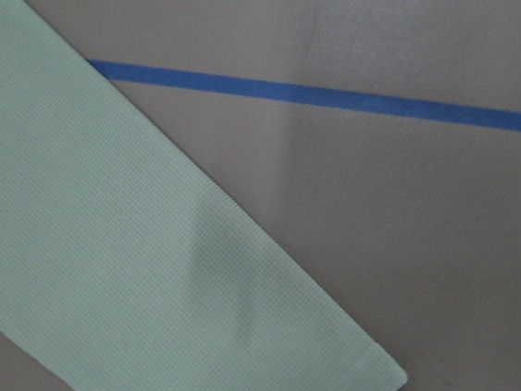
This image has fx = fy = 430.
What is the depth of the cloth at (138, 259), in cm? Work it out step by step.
Physical size ≈ 13.4 cm
Edges: (41, 362), (212, 182)
Size in pixels = √((212 − 41)² + (362 − 182)²) = 248 px
Distance from the camera = focal length × physical size / size in pixels = 430 × 13.4 / 248 = 23.2 cm
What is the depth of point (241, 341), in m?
0.224
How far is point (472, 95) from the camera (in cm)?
22.6
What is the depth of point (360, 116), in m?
0.230
